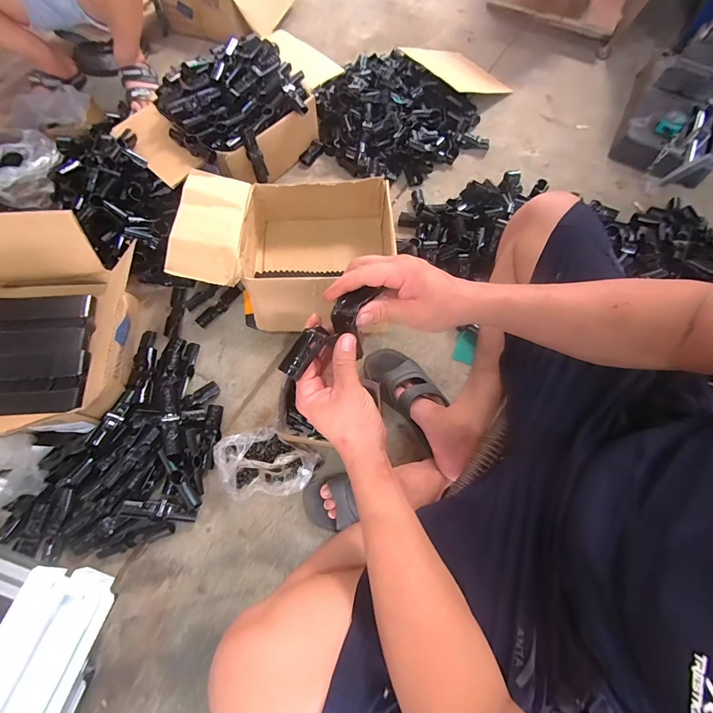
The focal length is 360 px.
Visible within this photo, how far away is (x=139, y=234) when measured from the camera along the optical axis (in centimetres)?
81.3

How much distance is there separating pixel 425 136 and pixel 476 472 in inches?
35.28

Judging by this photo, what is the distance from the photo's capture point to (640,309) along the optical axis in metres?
0.36

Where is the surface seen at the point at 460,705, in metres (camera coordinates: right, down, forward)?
(0.076, 0.256, 0.263)

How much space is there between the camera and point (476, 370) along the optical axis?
601 mm

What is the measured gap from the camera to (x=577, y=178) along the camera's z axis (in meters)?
1.03

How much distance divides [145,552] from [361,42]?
1627 millimetres

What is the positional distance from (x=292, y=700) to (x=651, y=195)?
4.466 ft

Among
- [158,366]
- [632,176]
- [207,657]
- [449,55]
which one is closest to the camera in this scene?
[207,657]

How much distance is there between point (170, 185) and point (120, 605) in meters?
0.89

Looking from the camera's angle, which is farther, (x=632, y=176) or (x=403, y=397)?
(x=632, y=176)

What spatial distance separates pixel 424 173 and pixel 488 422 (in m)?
0.73

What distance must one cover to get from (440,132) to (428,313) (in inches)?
35.56

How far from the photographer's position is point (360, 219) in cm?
95.3

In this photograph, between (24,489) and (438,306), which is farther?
(24,489)

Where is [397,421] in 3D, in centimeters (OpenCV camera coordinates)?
(8.9, 14.3, 78.4)

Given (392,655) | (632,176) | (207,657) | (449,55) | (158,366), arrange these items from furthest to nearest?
(449,55), (632,176), (158,366), (207,657), (392,655)

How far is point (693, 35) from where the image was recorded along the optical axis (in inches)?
43.84

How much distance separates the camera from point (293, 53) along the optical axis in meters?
1.04

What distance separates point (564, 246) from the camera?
0.50 meters

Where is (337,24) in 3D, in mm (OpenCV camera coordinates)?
(-72, -1228, 1327)

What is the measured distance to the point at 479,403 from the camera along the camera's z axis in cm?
61.5

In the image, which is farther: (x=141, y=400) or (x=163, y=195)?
(x=163, y=195)
